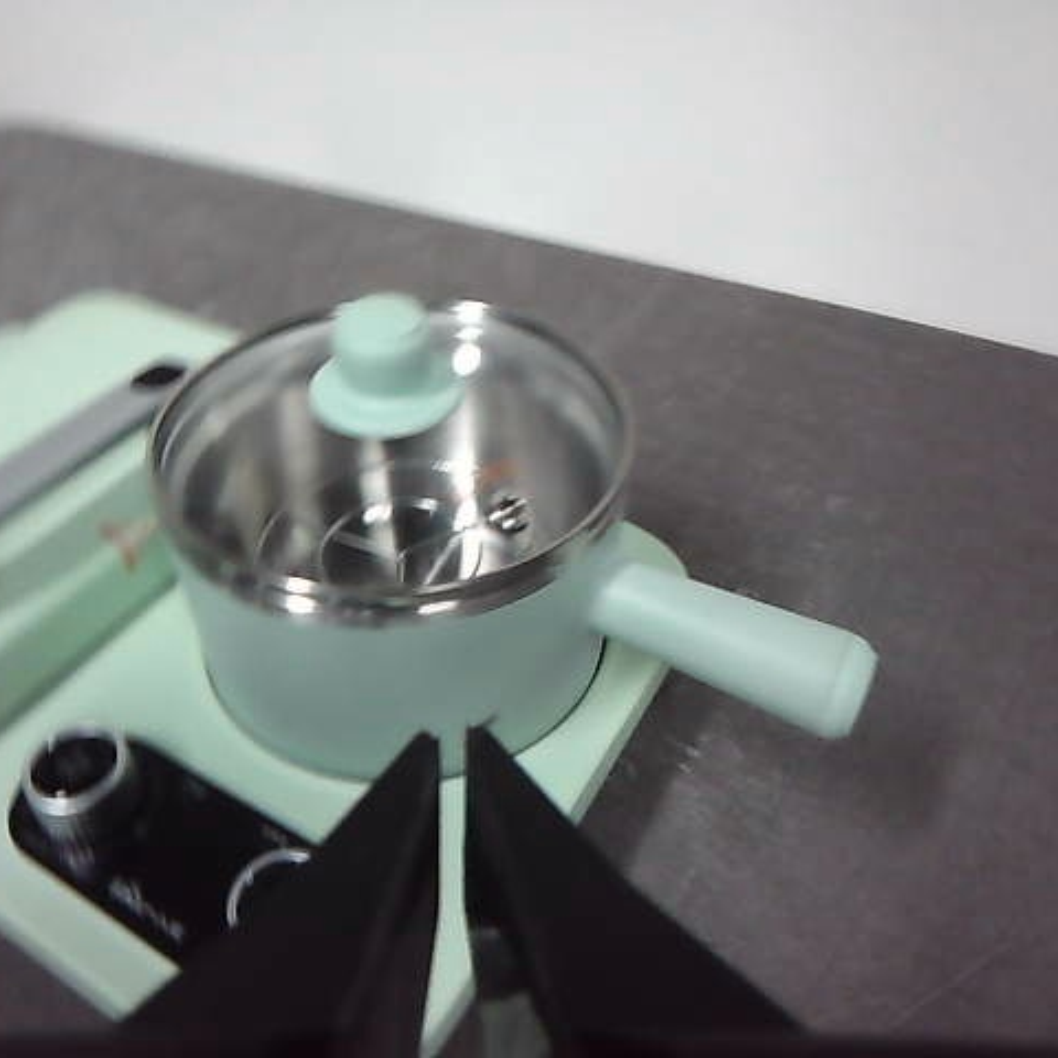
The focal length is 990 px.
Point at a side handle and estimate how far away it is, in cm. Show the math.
Pixel: (737, 644)
Edge pixels: (599, 583), (864, 697)
Span in the image = √((864 - 599)² + (697 - 583)²) = 288 px
Real span ≈ 8.2 cm
Distance from the camera = focal length × real span / span in the image = 990 × 8.2 / 288 = 28.2 cm
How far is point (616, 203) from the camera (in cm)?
71.1
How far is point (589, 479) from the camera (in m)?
0.328
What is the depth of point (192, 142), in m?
0.885
